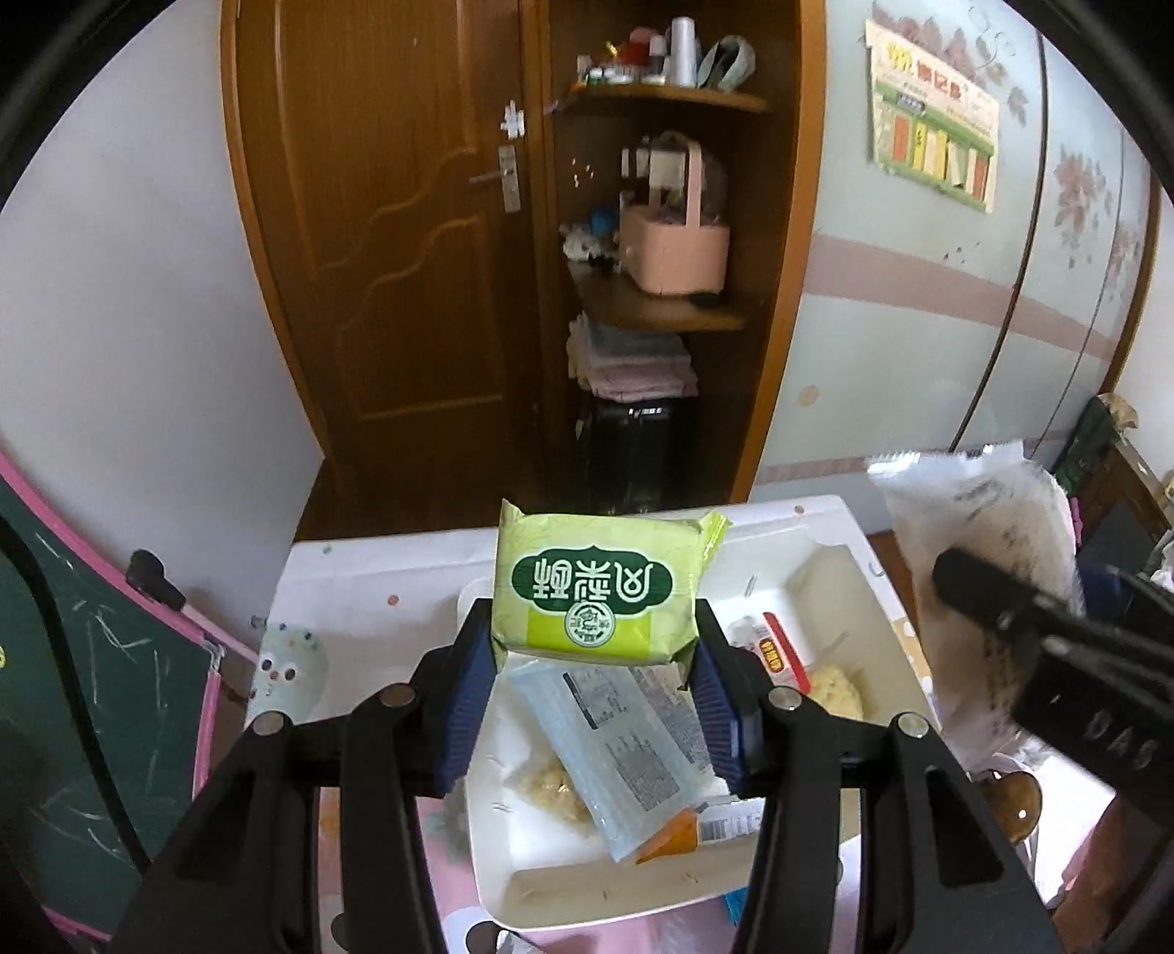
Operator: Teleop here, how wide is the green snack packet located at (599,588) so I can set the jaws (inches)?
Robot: 1.9 in
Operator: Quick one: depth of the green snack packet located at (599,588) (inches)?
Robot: 4.1 in
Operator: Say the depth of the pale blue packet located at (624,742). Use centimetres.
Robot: 26.1 cm
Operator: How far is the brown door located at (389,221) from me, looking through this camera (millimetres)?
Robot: 997 mm
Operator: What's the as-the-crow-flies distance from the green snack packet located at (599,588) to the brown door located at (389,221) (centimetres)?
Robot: 130.7 cm
